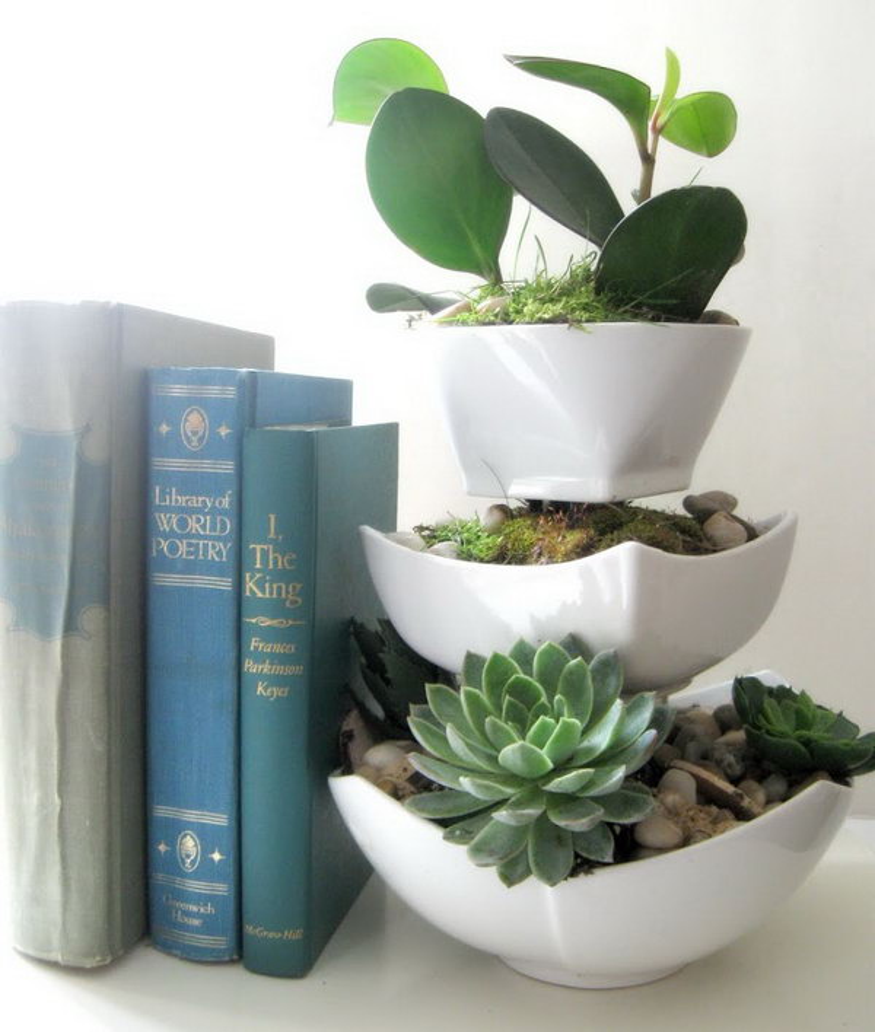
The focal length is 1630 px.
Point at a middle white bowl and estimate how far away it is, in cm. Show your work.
Pixel: (588, 601)
Opposite edges: (384, 604), (775, 601)
Apparent span = √((775 − 384)² + (604 − 601)²) = 391 px
Real span ≈ 13.9 cm
Depth = focal length × real span ÷ apparent span = 1630 × 13.9 ÷ 391 = 57.9 cm
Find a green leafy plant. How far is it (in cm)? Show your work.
Pixel: (550, 171)
Opposite edges: (334, 118), (743, 232)
Apparent span = √((743 − 334)² + (232 − 118)²) = 425 px
Real span ≈ 15.7 cm
Depth = focal length × real span ÷ apparent span = 1630 × 15.7 ÷ 425 = 60.2 cm
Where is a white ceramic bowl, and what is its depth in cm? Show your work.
Pixel: (611, 898)
Opposite edges: (397, 889), (808, 872)
Apparent span = √((808 − 397)² + (889 − 872)²) = 411 px
Real span ≈ 14.1 cm
Depth = focal length × real span ÷ apparent span = 1630 × 14.1 ÷ 411 = 55.9 cm
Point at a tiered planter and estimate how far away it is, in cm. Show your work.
Pixel: (600, 598)
Opposite edges: (576, 330), (605, 983)
Apparent span = √((605 − 576)² + (983 − 330)²) = 654 px
Real span ≈ 23.1 cm
Depth = focal length × real span ÷ apparent span = 1630 × 23.1 ÷ 654 = 57.6 cm
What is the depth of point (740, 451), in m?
0.803
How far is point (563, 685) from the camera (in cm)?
55.2
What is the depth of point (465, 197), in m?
0.621
